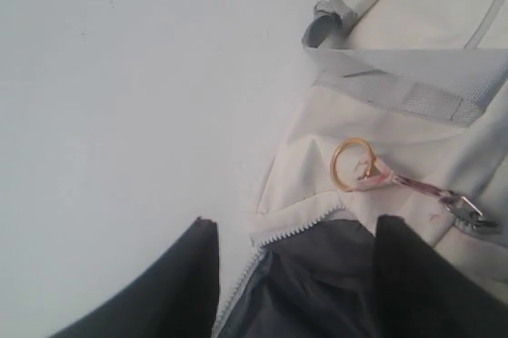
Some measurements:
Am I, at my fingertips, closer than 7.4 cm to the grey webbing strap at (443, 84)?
no
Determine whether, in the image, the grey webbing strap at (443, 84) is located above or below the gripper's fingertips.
above
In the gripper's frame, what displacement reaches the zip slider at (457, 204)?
right 8.0 cm, then down 4.1 cm, then forward 9.1 cm
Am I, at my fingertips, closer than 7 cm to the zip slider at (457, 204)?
no
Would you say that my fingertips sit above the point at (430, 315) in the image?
yes
